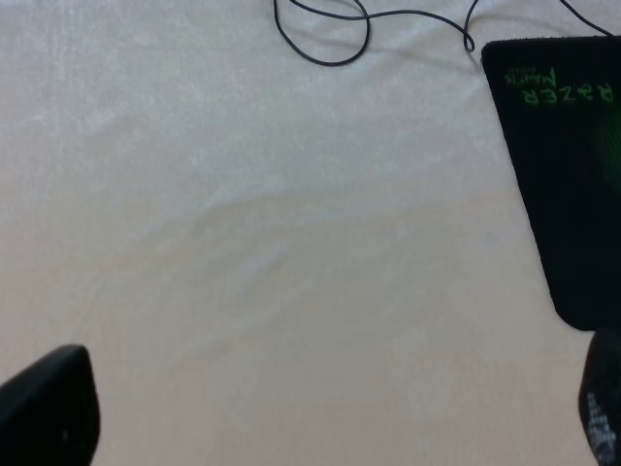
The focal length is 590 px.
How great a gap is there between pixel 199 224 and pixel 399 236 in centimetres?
13.2

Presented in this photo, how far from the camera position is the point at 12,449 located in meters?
0.08

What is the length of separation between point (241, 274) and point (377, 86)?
0.19m

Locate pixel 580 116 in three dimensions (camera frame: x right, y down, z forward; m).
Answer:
(0.198, -0.090, 0.444)

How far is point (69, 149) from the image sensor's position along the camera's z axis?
41.2 cm

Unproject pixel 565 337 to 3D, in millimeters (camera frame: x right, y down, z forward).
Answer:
(150, 61, 359)

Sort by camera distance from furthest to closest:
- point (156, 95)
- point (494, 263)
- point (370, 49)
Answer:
point (370, 49) > point (156, 95) > point (494, 263)

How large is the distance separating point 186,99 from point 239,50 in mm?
63

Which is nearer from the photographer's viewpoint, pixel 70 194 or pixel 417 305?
pixel 417 305

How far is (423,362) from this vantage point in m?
0.35

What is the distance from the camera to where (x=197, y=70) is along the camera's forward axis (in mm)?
454

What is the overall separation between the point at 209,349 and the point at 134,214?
10.8 cm

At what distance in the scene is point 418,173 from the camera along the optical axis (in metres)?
0.41

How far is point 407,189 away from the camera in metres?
0.41

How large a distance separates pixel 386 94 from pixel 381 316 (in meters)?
0.18

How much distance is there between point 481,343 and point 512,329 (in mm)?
22

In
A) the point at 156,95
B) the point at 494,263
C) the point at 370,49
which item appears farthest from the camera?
the point at 370,49

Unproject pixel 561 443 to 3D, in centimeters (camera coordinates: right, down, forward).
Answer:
(13.5, 11.4, 32.7)

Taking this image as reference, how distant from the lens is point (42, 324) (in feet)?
1.15

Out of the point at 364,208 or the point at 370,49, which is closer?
the point at 364,208

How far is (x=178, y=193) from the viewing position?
0.40 metres

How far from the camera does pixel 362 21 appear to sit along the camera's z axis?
488 mm

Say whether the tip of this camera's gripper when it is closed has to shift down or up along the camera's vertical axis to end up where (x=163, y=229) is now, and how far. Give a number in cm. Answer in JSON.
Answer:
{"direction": "up", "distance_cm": 3.4}

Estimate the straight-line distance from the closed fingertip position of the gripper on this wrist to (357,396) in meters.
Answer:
0.22

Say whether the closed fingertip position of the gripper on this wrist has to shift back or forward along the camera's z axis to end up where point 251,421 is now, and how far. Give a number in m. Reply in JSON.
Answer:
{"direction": "forward", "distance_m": 0.202}

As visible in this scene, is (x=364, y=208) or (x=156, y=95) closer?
(x=364, y=208)

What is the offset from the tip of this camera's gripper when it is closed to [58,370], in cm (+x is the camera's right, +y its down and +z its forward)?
(-4.7, -0.8, -2.4)
